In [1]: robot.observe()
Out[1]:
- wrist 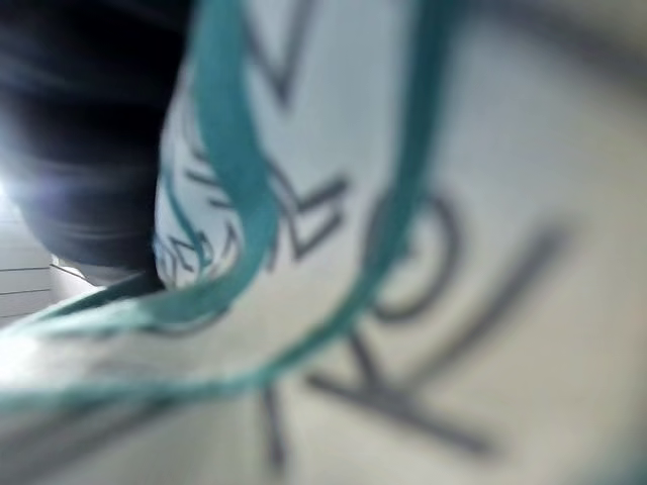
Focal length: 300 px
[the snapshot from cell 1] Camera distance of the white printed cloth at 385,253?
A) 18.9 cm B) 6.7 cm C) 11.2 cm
B)
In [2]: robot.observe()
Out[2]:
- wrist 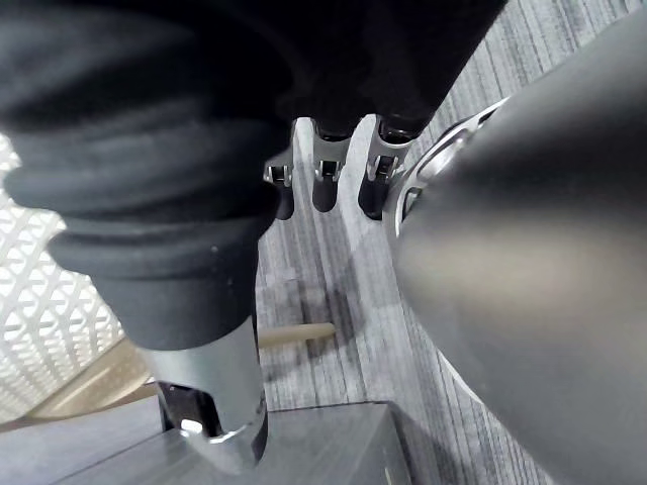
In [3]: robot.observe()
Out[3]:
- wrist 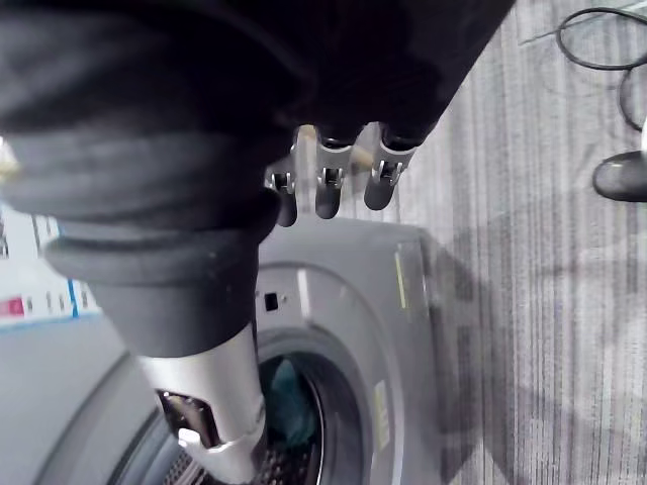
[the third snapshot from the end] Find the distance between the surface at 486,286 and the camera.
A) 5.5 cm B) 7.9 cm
A)
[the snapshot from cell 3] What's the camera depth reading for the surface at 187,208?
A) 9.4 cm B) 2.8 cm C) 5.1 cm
C)
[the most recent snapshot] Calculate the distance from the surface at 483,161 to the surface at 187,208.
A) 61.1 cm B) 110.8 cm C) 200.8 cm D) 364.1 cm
A)
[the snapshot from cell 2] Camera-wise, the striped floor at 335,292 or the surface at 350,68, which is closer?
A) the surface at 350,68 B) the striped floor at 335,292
A)
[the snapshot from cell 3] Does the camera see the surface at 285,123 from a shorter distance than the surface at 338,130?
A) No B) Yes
B)
